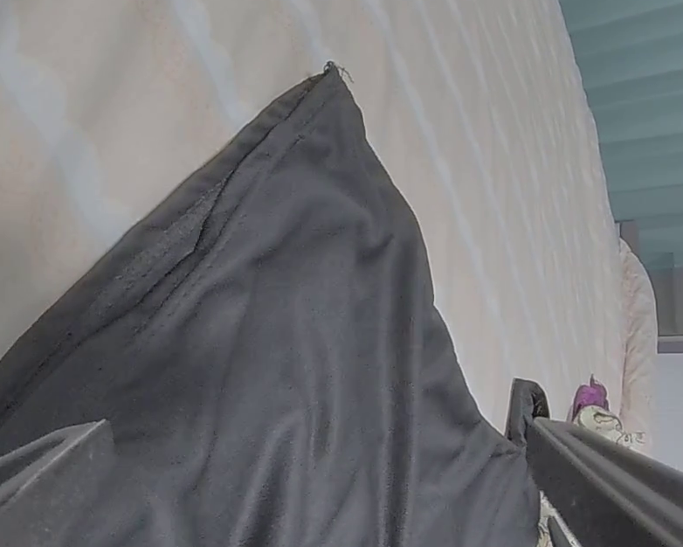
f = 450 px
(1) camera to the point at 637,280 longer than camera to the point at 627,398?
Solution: Yes
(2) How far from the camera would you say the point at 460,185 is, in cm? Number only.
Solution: 35.8
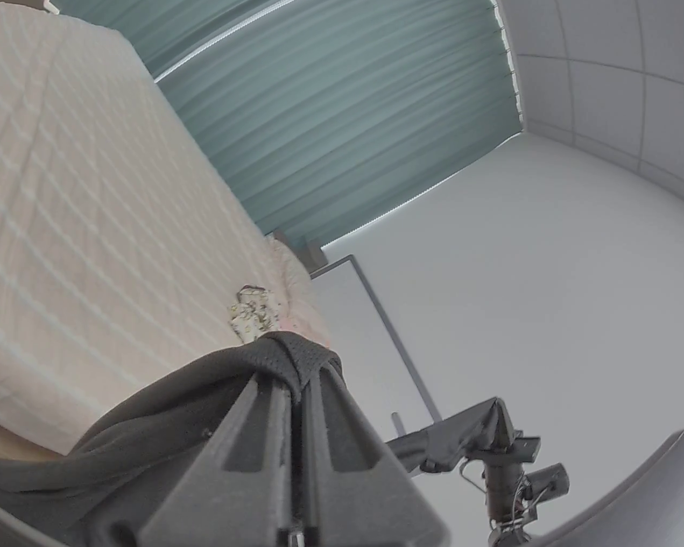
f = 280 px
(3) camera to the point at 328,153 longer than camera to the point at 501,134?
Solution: No
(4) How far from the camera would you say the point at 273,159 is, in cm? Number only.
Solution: 181.7
